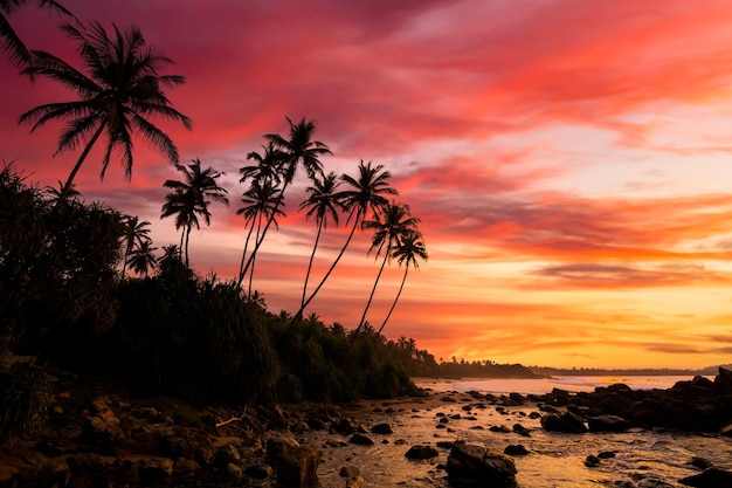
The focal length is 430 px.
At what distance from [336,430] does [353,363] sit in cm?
1515

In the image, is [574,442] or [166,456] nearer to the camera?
[166,456]

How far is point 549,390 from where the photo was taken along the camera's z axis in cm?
7556

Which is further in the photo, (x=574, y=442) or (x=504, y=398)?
(x=504, y=398)

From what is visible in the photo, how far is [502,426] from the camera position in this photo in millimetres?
25188

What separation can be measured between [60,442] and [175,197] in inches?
1472

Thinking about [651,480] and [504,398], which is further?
[504,398]

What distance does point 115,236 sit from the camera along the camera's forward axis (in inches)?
744

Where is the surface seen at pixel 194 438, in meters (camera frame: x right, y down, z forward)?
(-6.35, 7.20, 16.11)

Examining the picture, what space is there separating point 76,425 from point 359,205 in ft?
104

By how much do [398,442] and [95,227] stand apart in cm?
1612

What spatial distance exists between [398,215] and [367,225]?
3486 millimetres

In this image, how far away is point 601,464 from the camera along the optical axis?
16.7m

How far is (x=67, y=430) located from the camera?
14539 mm

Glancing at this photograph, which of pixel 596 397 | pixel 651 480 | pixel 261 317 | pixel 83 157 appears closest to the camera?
pixel 651 480

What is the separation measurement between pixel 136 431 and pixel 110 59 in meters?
22.1

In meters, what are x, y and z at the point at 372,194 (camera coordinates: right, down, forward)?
(0.64, -4.88, 43.16)

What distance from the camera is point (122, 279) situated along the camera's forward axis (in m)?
24.4

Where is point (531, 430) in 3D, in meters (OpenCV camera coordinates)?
(9.60, 10.79, 25.22)

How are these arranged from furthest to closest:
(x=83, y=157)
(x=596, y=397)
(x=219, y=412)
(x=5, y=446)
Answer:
(x=596, y=397), (x=83, y=157), (x=219, y=412), (x=5, y=446)

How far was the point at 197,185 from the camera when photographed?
155 feet

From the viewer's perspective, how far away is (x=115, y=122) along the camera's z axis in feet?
85.0

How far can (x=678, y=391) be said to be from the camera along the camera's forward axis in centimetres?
3409
